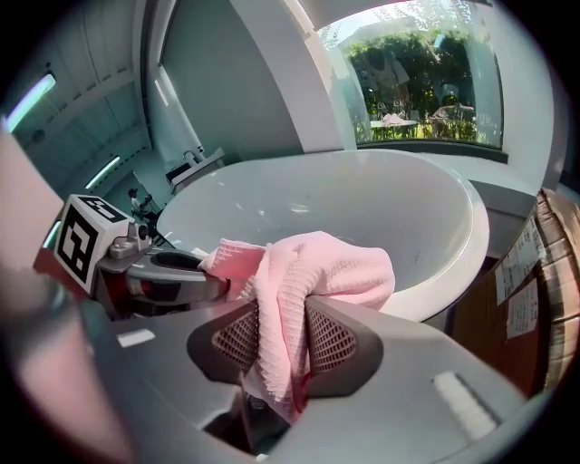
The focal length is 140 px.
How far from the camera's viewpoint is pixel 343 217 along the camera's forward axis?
585mm

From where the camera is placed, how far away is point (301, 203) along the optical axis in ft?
2.508

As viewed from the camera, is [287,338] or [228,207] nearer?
[287,338]

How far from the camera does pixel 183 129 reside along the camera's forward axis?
4.002ft

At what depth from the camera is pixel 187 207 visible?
720 mm

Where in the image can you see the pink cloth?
(337,269)

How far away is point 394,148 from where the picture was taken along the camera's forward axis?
52.2 cm

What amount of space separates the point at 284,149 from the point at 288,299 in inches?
37.37

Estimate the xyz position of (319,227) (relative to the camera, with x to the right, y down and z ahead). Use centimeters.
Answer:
(17.0, -1.0, 73.5)

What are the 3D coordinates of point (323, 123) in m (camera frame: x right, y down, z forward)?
(0.141, -0.427, 0.463)

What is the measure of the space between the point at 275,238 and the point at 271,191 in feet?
1.019

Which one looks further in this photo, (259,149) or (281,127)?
(259,149)

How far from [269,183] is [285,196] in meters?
0.128

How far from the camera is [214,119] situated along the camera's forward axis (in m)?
0.968

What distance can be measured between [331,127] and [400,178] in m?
0.331

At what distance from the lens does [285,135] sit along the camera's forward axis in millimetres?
752

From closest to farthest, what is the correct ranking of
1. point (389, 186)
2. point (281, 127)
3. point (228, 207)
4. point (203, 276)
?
point (203, 276) < point (389, 186) < point (281, 127) < point (228, 207)

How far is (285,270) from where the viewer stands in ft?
0.352
